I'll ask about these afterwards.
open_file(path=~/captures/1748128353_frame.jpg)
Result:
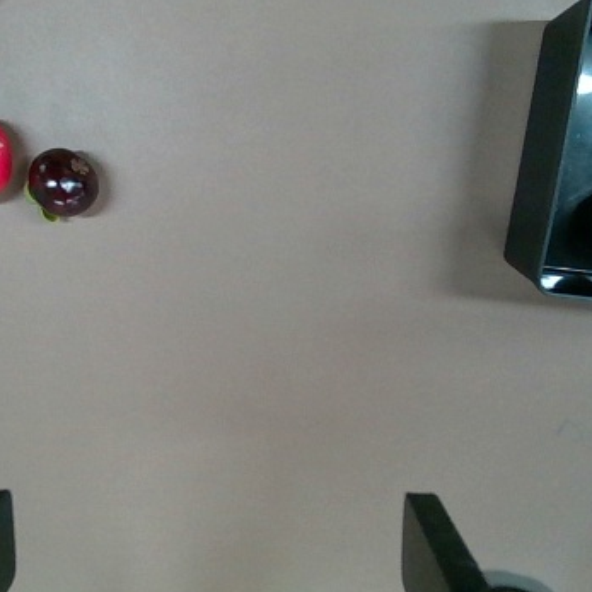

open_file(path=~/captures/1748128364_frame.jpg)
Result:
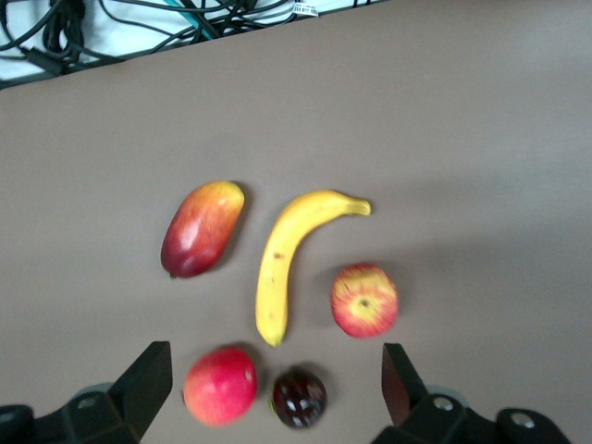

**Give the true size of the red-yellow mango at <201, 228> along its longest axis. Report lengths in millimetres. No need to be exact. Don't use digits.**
one hundred sixteen millimetres

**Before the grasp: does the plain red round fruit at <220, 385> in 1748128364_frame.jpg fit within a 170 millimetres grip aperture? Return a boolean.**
true

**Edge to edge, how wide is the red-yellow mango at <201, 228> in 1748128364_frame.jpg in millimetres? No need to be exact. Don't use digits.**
sixty-two millimetres

